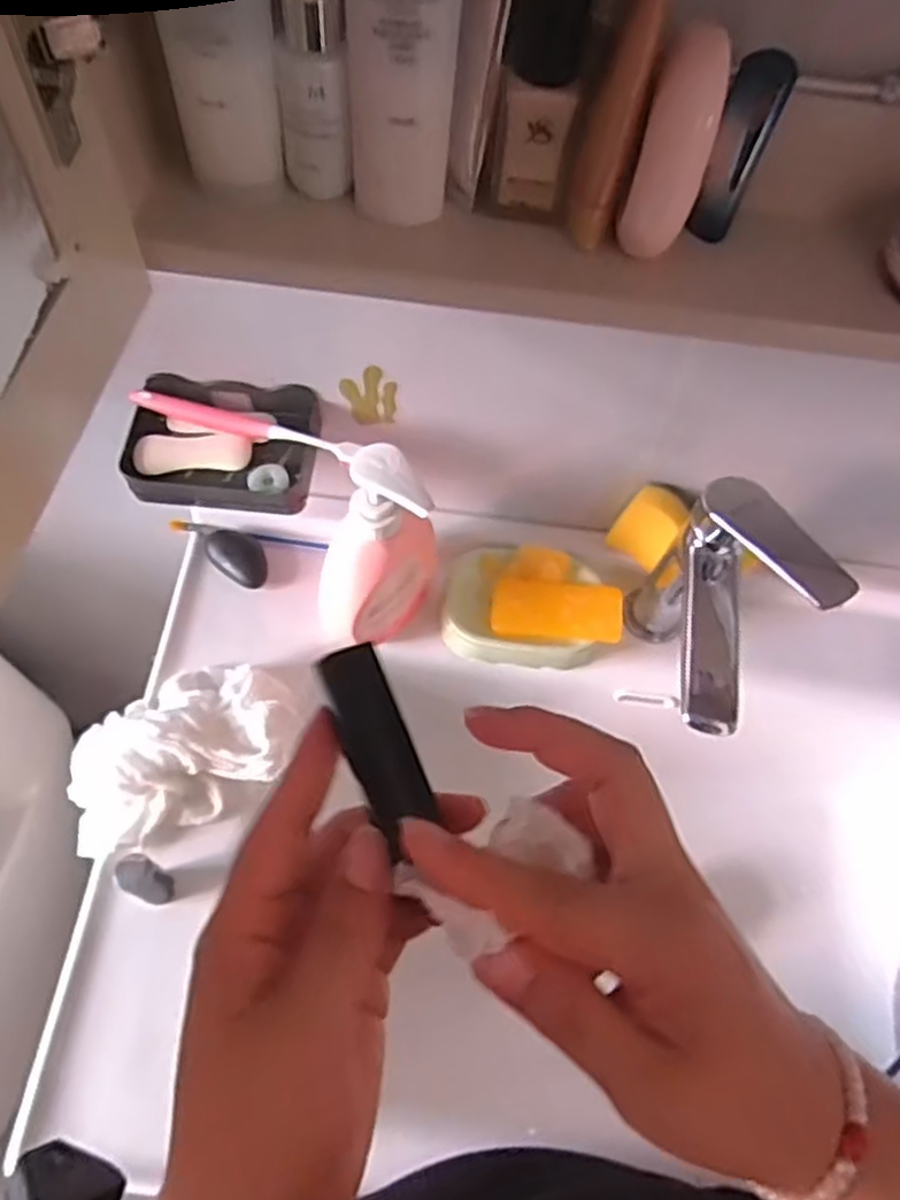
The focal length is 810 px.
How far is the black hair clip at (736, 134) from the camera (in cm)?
36.7
